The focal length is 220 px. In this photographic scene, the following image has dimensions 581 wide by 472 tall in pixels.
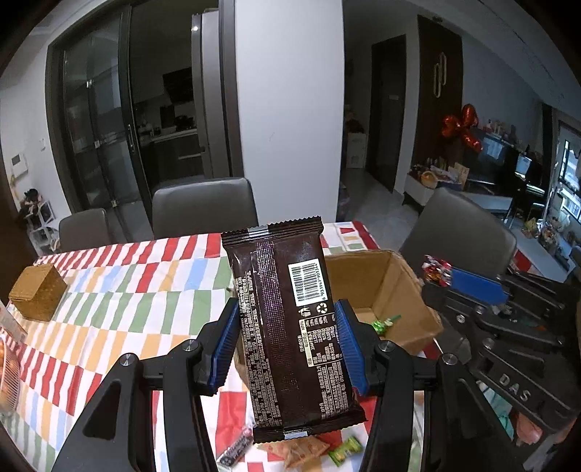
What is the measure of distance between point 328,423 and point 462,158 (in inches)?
111.04

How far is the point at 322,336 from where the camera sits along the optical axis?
0.103m

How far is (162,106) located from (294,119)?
2.929 metres

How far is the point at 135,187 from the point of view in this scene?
1330 mm

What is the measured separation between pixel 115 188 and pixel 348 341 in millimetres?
1870

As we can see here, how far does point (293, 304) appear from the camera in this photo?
0.110 meters

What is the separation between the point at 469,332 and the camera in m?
0.085

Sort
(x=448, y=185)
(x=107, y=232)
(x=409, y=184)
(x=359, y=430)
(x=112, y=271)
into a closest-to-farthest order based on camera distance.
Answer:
(x=359, y=430)
(x=112, y=271)
(x=107, y=232)
(x=448, y=185)
(x=409, y=184)

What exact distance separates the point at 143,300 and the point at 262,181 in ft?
3.446

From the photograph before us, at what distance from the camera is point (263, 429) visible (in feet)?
0.274

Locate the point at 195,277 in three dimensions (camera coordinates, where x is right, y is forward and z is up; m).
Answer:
(-0.213, 0.480, -0.071)

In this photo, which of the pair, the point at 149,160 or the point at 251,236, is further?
the point at 149,160

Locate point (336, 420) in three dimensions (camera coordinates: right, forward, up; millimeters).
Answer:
(25, 86, -88)

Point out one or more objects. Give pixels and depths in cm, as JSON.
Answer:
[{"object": "dark brown bar wrapper", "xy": [291, 327], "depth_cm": 10.5}, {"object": "green sweet", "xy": [385, 322], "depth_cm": 32.0}, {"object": "striped tablecloth", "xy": [120, 291], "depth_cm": 43.5}, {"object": "cardboard box", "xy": [407, 276], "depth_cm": 27.5}]

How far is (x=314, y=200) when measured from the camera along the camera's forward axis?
1439mm

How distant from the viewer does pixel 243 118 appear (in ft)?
3.511

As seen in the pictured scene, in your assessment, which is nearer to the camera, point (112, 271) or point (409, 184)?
point (112, 271)

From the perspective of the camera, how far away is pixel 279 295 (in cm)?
11.2
